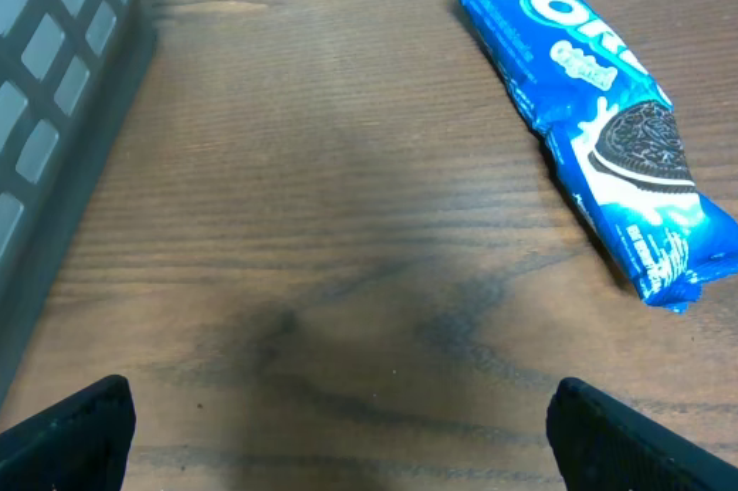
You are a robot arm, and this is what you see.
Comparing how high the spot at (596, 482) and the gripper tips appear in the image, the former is lower.
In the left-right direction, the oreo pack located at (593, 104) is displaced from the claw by 4.3 inches to the right.
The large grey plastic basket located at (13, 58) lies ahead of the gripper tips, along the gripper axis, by 4.3 inches.
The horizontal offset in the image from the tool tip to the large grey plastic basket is 4.7 inches to the left.
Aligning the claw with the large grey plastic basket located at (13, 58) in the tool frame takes 4.7 inches to the left and 2.3 inches up.
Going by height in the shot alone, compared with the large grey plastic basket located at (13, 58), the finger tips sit lower.
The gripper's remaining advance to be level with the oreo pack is 5.1 inches.
